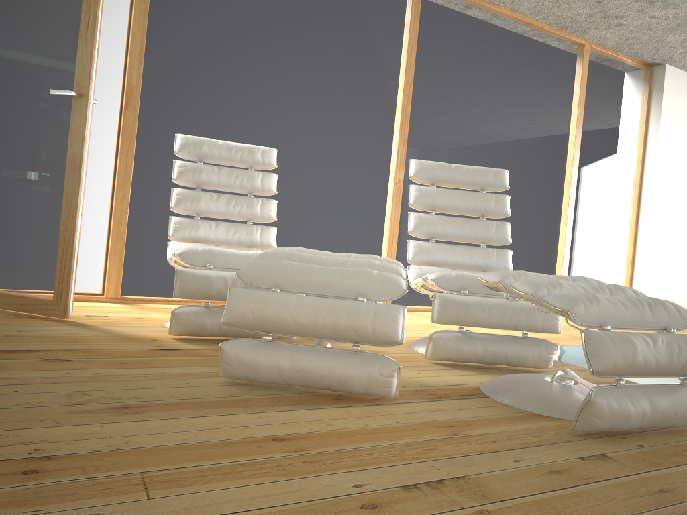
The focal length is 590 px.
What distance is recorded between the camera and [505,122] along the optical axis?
4842 millimetres

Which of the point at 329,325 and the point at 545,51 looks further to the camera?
the point at 545,51

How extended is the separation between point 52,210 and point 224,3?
1.72 metres

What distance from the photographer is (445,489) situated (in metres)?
1.21

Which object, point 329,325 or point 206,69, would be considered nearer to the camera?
point 329,325

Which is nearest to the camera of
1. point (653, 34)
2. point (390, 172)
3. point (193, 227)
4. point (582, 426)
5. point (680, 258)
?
point (582, 426)

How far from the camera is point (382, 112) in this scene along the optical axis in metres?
4.24

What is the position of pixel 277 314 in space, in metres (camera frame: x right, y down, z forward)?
(-0.20, 0.23, 1.81)

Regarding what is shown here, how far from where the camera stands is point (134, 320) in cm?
286

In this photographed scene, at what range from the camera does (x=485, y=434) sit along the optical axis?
5.26 ft

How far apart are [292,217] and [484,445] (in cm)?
259

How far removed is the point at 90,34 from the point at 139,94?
29.6 inches

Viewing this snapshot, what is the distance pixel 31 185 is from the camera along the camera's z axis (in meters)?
2.70

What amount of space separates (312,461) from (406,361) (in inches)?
50.1

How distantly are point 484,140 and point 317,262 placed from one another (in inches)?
119

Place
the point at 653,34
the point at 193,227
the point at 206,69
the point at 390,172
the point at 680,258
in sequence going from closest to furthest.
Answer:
the point at 193,227, the point at 206,69, the point at 390,172, the point at 653,34, the point at 680,258

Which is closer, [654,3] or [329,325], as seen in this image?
[329,325]

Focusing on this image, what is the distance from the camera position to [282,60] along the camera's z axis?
12.6 ft

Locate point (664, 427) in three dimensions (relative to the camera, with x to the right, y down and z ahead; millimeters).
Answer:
(959, 562, 1777)

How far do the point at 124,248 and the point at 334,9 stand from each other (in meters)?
2.09

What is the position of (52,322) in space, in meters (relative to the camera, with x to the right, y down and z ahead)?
(-1.27, 0.36, 2.59)

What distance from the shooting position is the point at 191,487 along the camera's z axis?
1.10m

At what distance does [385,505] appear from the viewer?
1109 millimetres
